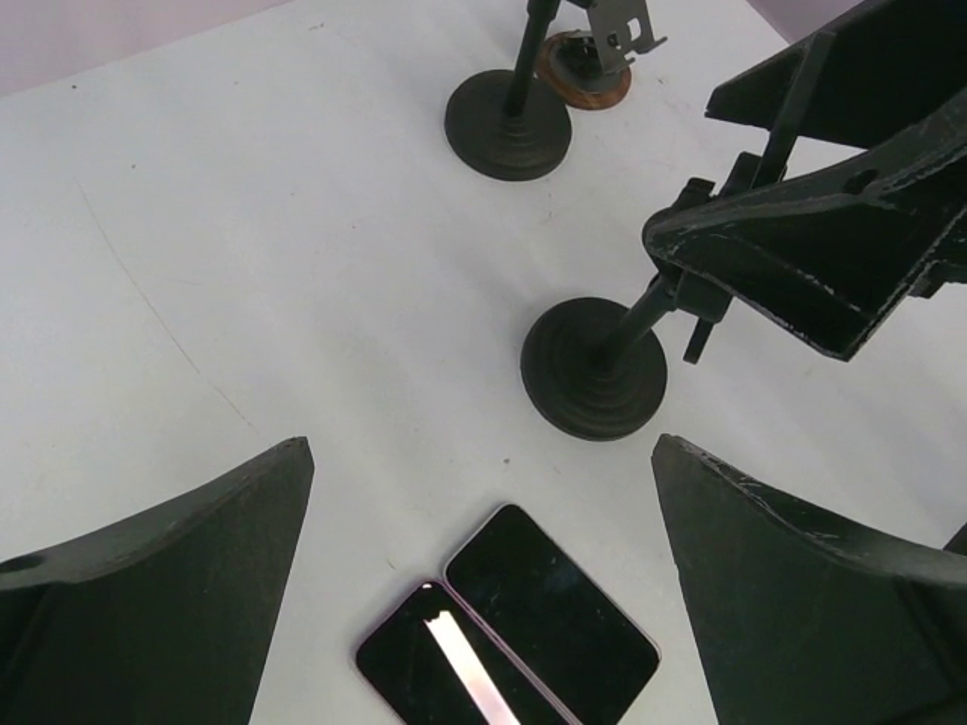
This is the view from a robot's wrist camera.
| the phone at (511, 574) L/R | right |
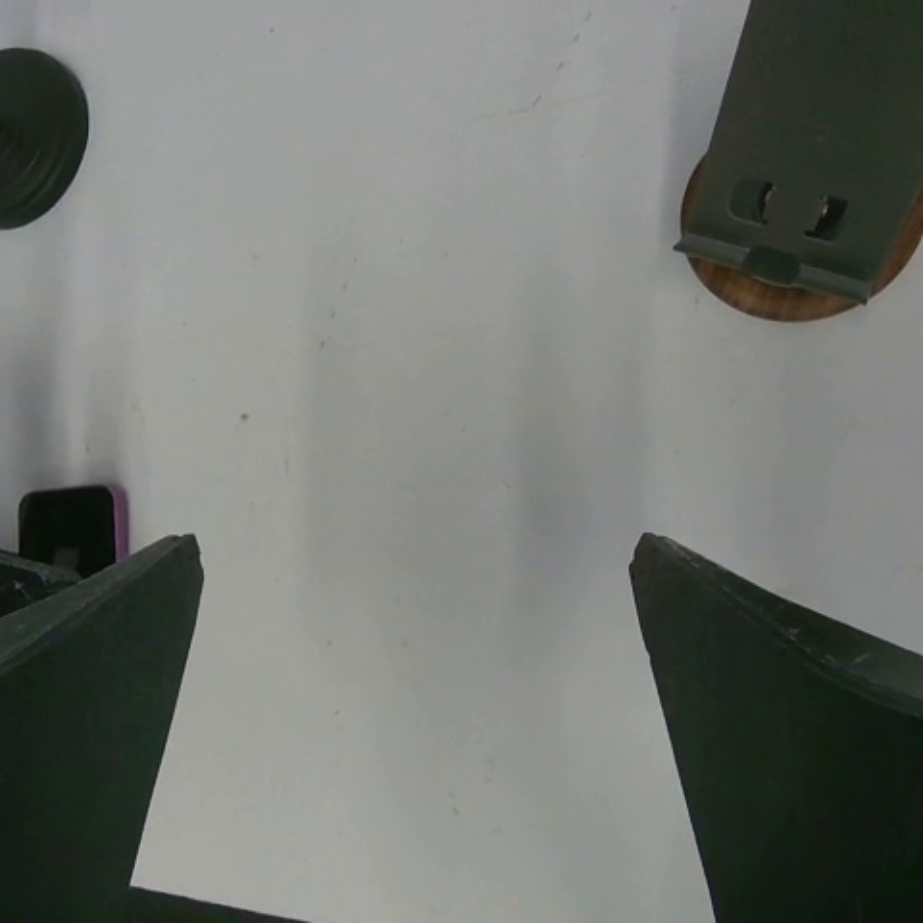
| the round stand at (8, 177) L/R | left |
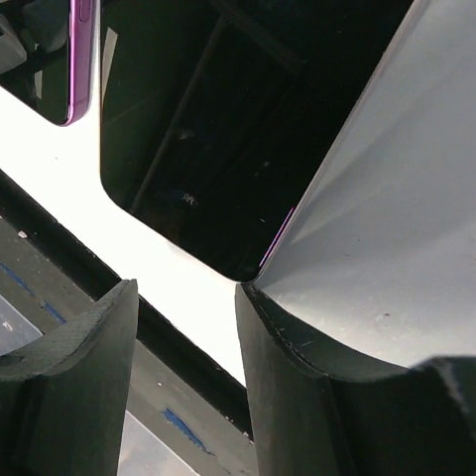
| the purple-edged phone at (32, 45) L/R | left |
